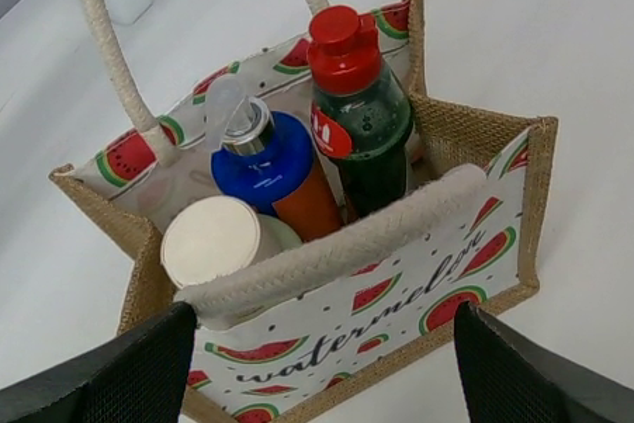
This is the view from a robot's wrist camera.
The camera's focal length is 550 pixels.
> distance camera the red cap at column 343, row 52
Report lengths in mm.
Roughly 221 mm.
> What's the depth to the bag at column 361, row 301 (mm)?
Roughly 249 mm.
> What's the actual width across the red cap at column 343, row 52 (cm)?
Roughly 2.9 cm.
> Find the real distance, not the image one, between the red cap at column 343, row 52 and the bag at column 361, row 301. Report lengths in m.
Roughly 0.107 m.
